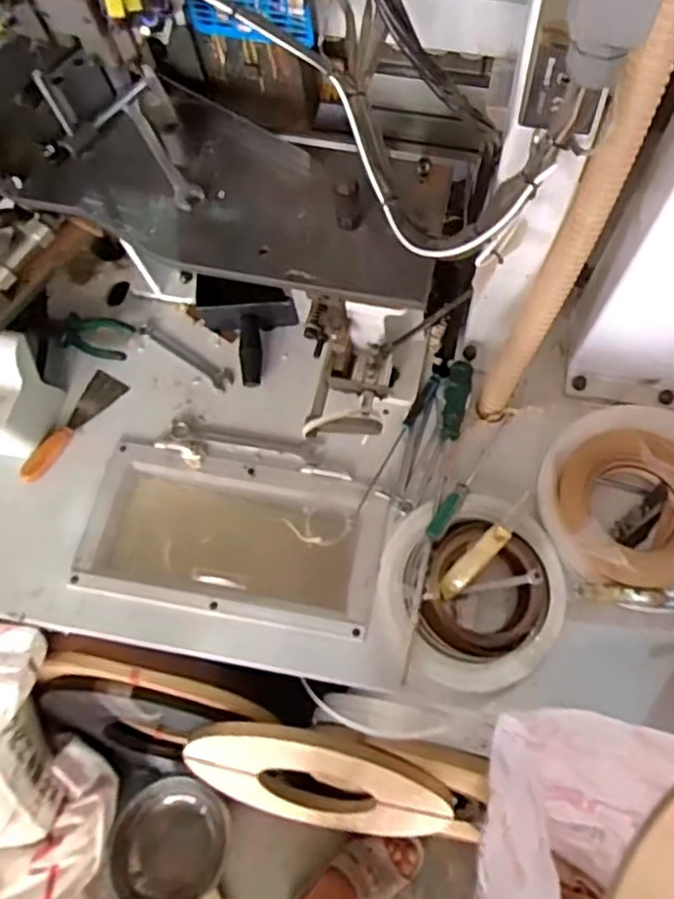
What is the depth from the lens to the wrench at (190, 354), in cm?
93.5
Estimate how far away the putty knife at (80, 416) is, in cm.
87.5
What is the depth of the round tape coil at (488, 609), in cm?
78.5
